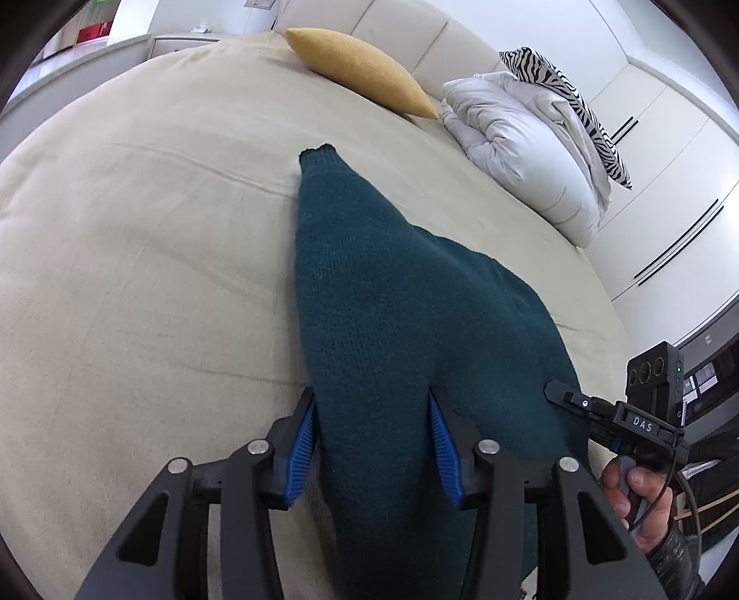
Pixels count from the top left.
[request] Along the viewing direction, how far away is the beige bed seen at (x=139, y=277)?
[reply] 10.3 cm
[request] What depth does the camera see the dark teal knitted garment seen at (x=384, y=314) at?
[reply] 12.1 cm
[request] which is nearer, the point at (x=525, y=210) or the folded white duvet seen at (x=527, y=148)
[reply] the folded white duvet seen at (x=527, y=148)
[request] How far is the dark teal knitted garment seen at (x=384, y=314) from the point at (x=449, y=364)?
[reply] 3.8 cm
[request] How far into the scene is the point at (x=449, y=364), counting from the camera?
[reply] 12.5 cm
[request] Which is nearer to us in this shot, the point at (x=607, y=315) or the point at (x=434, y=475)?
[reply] the point at (x=434, y=475)
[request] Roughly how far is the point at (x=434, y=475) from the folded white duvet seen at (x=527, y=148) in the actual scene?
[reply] 73.4 cm
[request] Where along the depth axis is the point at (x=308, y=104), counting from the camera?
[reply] 31.9 cm
